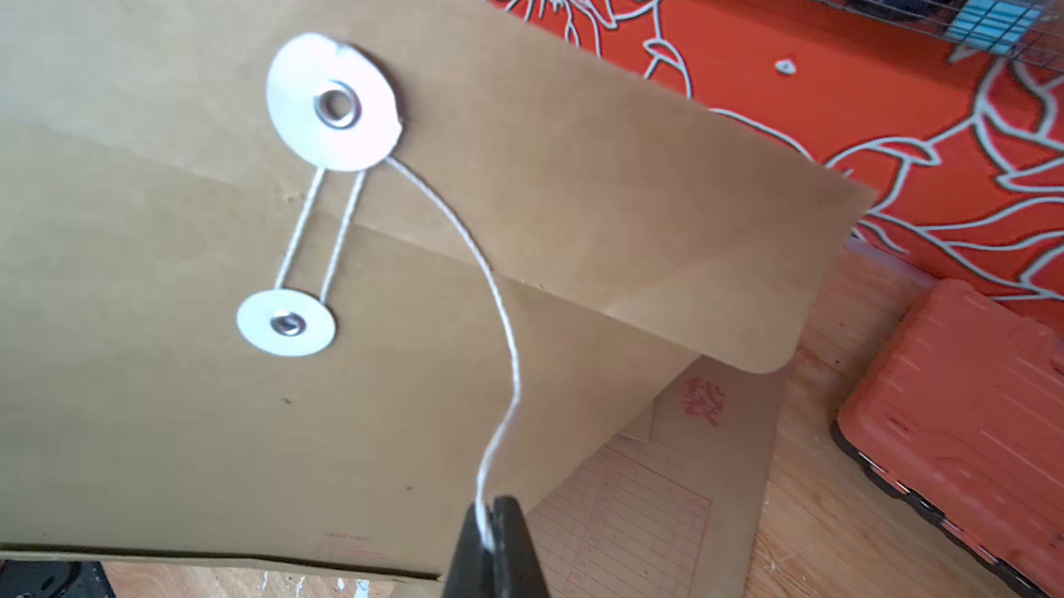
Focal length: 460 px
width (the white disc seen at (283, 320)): 0.024 metres
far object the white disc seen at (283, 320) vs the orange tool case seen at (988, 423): The orange tool case
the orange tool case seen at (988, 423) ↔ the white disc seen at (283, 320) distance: 0.506 metres
